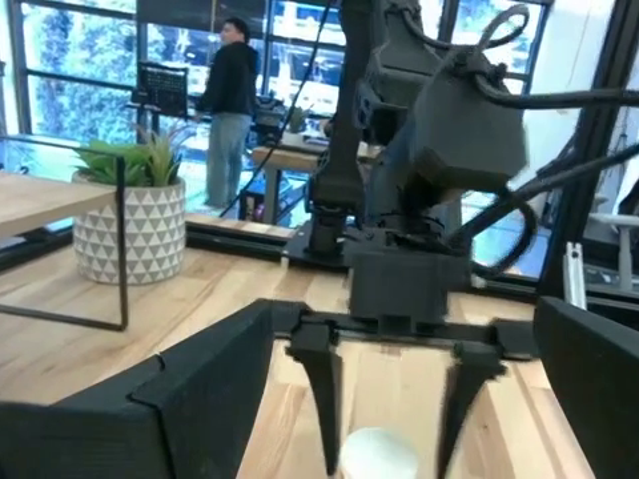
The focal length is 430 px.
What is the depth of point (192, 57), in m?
3.704
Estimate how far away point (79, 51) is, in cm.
375.5
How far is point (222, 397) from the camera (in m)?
0.078
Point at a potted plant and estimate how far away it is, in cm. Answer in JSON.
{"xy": [153, 159], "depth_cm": 52.9}
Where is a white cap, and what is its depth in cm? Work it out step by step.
Pixel: (378, 457)
Edge pixels: (341, 453), (416, 453)
Size in the image = 416 − 341 = 75 px
Physical size ≈ 4.3 cm
Depth = focal length × physical size ÷ size in the image = 430 × 4.3 ÷ 75 = 24.7 cm
